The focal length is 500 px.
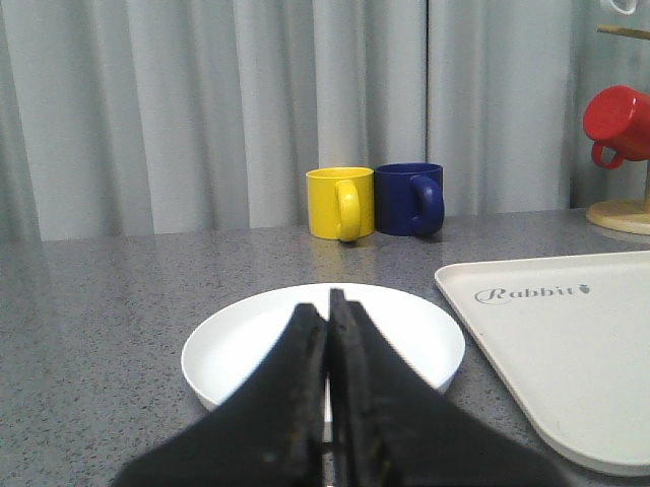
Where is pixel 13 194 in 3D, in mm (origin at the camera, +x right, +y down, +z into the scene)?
(-449, -38, 722)

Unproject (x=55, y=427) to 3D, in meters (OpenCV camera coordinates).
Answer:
(-0.157, 0.120, 0.291)

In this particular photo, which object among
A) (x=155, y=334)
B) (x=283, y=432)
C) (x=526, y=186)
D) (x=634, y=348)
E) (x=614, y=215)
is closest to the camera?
(x=283, y=432)

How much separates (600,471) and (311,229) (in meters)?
0.469

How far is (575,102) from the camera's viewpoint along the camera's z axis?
690 millimetres

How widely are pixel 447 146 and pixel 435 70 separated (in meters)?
0.103

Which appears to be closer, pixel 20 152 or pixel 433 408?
pixel 433 408

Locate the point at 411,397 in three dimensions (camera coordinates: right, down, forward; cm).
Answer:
(1.3, 2.7, 7.6)

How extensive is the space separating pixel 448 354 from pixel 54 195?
608mm

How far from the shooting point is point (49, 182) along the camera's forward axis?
0.696 m

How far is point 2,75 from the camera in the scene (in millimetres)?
678

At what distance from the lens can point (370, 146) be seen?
71.7 centimetres

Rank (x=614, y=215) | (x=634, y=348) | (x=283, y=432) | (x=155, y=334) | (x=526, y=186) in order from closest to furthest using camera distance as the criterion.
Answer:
(x=283, y=432), (x=634, y=348), (x=155, y=334), (x=614, y=215), (x=526, y=186)

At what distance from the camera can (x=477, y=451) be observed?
0.201 feet

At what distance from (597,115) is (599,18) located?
0.183m

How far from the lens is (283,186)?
716 millimetres

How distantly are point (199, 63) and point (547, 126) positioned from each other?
488 mm

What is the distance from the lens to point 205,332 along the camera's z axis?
14.31 inches

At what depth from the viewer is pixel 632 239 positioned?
1.840ft

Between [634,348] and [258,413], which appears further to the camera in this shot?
[634,348]

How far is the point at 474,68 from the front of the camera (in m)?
0.679

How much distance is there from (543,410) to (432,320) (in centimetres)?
10.1

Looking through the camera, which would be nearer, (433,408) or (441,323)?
(433,408)
